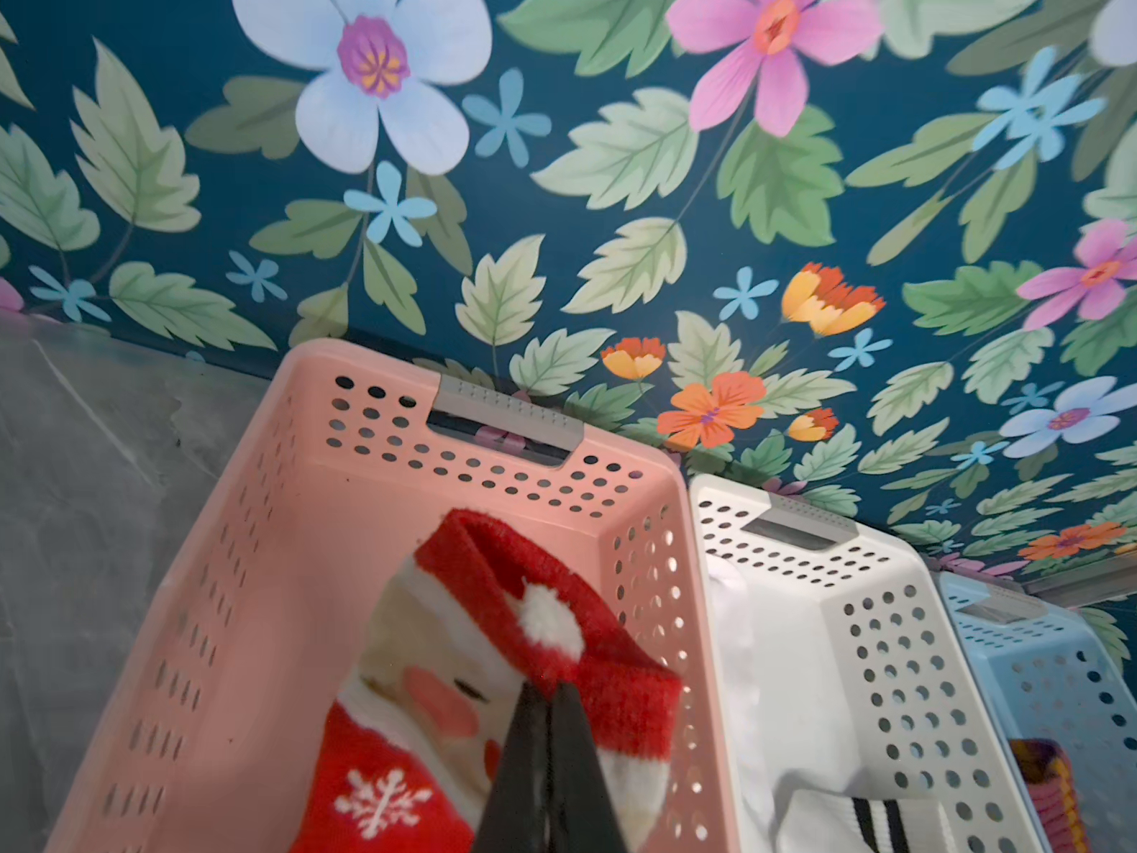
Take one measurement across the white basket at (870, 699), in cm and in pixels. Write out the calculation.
True span ≈ 13.9 cm
Edge pixels: (758, 717), (955, 636)
Span in pixels = √((955 - 758)² + (717 - 636)²) = 213 px
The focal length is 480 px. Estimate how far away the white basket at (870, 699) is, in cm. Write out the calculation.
Depth = focal length · true span / span in pixels = 480 · 13.9 / 213 = 31.3 cm
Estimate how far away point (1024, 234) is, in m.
0.241
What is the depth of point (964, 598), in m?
0.361
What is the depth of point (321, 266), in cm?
24.4
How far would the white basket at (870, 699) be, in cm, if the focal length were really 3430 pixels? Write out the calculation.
Depth = focal length · true span / span in pixels = 3430 · 13.9 / 213 = 223.8 cm
